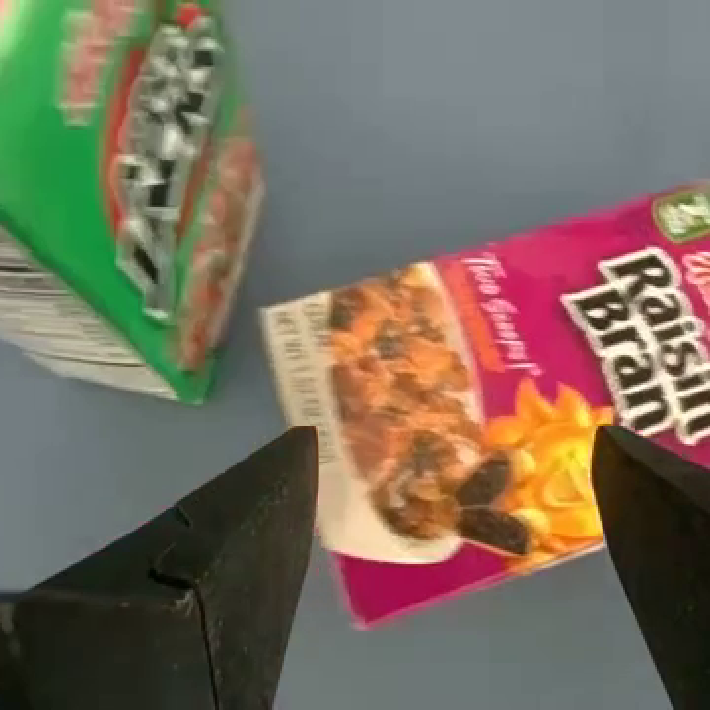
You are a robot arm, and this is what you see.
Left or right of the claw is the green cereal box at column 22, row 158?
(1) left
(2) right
1
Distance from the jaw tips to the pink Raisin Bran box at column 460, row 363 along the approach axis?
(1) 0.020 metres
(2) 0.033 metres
2
